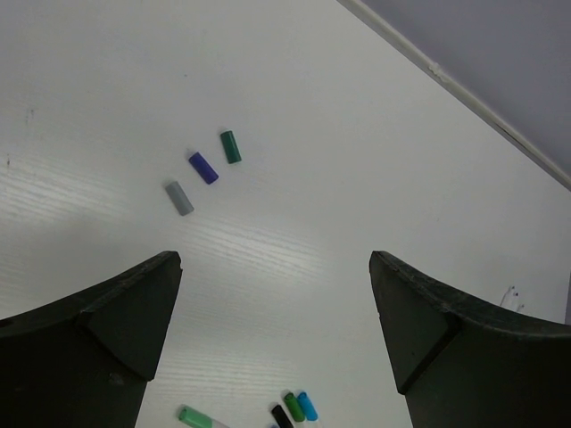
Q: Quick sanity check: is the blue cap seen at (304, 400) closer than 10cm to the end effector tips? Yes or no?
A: No
